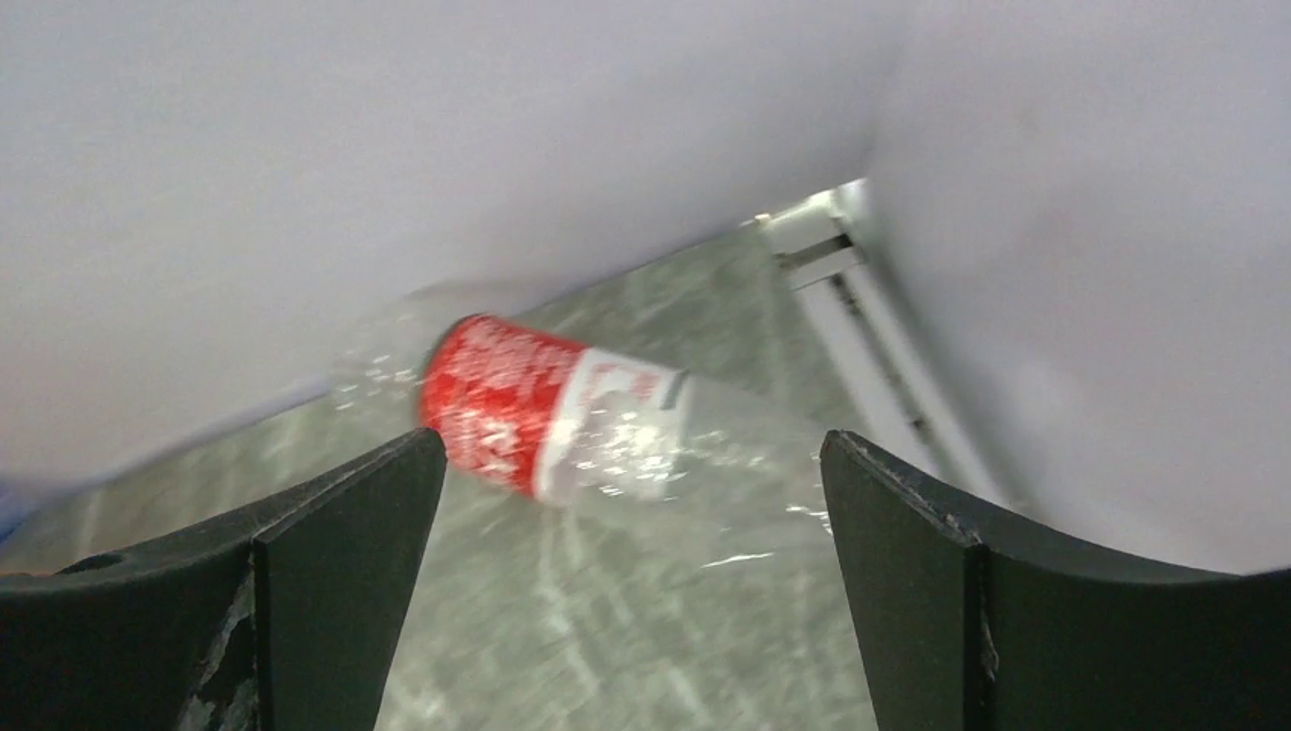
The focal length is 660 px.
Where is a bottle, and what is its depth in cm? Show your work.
Position in the image: (638, 445)
Edges: (568, 507), (622, 355)
Size in pixels = √((622 - 568)² + (507 - 355)²) = 161 px
Physical size ≈ 6.1 cm
Depth = focal length · physical size / size in pixels = 660 · 6.1 / 161 = 25.0 cm
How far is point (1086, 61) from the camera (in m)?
0.17
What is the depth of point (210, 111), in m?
0.17
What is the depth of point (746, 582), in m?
0.26
